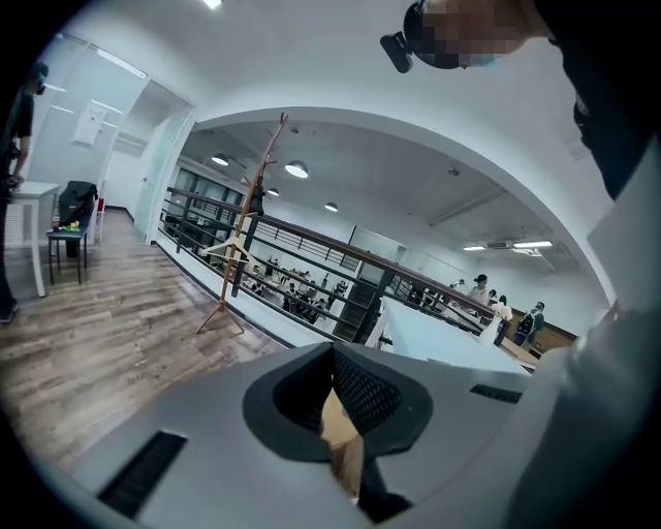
- Depth of the point at (310,234) minus depth of the point at (258,184)?
- 28.0 cm
- How far away does the point at (281,324) sit from the point where this was shot?
- 138.7 cm
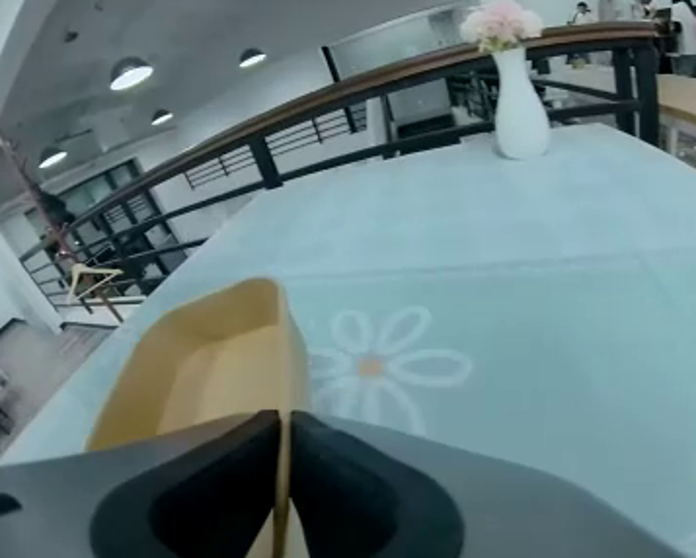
- Depth of the point at (285,264) minus depth of the point at (500,363)?
- 23.0 cm
- How far away does the point at (24,225) sit from the point where this was shot?
- 369.7 cm
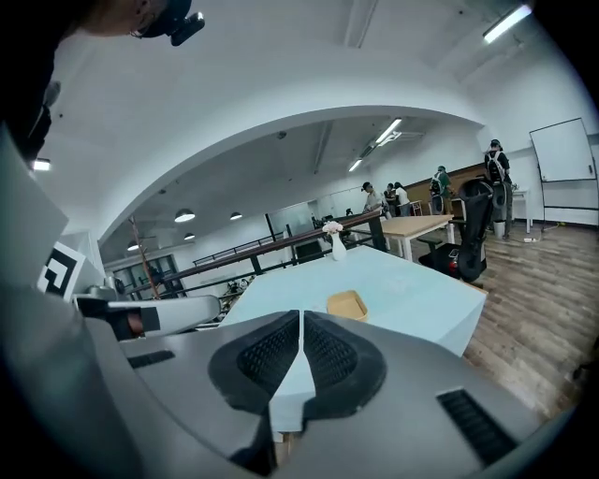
- Depth of the point at (408,205) minus depth of the point at (297,302)?
- 300.1 cm
- How far away does the container @ (347,303) sit from the point where this was shot?
- 49.2 cm
